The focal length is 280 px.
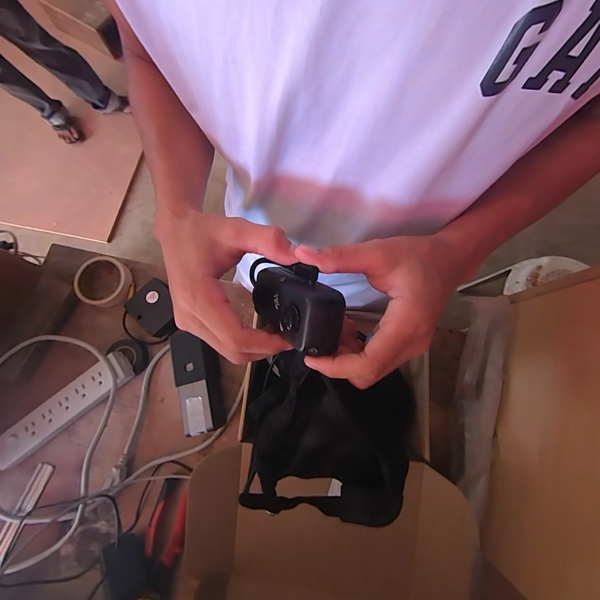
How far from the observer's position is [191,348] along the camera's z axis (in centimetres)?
44.3

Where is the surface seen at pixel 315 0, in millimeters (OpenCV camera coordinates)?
(7, -145, 136)

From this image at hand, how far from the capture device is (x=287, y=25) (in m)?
0.149

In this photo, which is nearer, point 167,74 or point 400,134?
point 400,134

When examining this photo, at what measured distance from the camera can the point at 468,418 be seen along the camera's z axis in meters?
0.418

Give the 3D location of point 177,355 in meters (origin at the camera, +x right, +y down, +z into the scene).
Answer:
(-0.193, 0.087, 0.445)

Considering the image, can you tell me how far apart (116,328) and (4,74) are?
168.9cm

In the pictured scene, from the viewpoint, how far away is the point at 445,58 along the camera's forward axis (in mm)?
141

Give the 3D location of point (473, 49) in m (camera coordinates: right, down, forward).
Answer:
(0.083, -0.120, 0.135)

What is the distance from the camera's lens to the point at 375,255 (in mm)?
205

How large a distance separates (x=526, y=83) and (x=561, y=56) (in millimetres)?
14

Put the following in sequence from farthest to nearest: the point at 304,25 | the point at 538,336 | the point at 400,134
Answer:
the point at 538,336, the point at 400,134, the point at 304,25

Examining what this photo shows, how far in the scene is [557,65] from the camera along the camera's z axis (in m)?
0.139

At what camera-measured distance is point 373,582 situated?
41.6 centimetres

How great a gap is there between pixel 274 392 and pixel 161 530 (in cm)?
28.7

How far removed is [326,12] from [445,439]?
20.44 inches

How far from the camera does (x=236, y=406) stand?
1.565 feet

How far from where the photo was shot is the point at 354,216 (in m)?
0.257

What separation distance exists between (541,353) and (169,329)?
583mm

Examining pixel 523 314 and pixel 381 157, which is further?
pixel 523 314

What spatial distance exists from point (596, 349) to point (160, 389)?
0.620m

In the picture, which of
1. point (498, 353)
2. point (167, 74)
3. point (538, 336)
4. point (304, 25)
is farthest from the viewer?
point (498, 353)

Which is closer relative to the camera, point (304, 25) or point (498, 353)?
point (304, 25)
